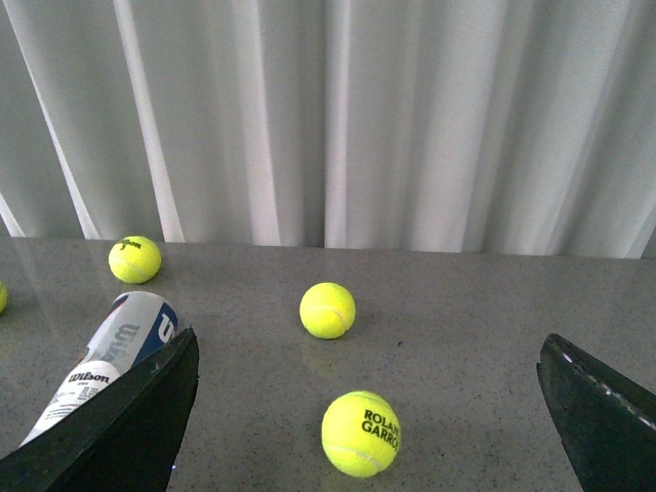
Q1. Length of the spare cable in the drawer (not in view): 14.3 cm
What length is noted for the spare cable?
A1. 14.3 cm

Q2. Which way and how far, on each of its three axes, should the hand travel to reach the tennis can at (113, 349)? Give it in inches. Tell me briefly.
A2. The move is 8.5 inches to the left, 8.1 inches down and 8.4 inches forward.

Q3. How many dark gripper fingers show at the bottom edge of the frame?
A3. Two gripper fingers are visible, one on each side.

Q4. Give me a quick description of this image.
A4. A gripper's view of a dark speckled surface with yellow tennis balls and a Wilson can lying on its side, in front of a pale curtain.

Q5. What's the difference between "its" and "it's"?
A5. "Its" is possessive, while "it's" is short for "it is" or "it has".

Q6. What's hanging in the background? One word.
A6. Curtain

